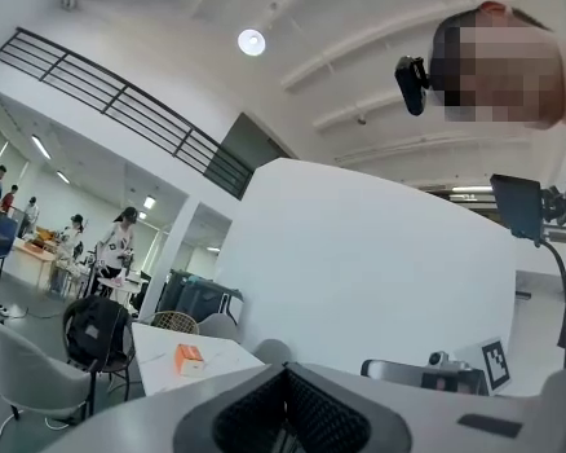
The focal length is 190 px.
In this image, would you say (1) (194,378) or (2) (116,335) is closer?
(1) (194,378)

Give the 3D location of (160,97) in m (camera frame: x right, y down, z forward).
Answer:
(-2.222, -2.503, 3.107)

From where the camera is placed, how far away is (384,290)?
53.01 inches

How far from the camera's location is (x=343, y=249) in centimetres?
179.8

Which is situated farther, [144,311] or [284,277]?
[144,311]

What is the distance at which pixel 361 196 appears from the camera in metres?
1.986

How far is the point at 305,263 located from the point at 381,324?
0.983 meters

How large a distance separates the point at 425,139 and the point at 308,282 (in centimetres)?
521.1

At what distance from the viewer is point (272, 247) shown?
2.522 metres

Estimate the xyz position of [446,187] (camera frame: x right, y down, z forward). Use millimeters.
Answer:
(4948, -1404, 5067)

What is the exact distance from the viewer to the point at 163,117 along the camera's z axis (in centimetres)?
314.0

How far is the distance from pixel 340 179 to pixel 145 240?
21.462ft

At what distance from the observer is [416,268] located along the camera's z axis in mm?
1275

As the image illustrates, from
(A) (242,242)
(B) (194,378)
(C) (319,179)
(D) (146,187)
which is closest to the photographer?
(B) (194,378)

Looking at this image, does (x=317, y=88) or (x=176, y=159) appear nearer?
(x=176, y=159)

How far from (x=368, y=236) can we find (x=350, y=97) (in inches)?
175.91

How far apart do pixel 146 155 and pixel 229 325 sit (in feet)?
9.803

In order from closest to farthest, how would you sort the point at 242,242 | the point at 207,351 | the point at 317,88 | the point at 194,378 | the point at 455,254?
the point at 194,378 → the point at 207,351 → the point at 455,254 → the point at 242,242 → the point at 317,88

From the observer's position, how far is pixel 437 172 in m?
5.074

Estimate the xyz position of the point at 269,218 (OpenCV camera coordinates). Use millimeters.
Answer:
(-201, -127, 2919)

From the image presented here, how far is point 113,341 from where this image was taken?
91.3cm

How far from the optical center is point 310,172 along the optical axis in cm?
281.2

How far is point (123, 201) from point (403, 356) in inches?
278.78
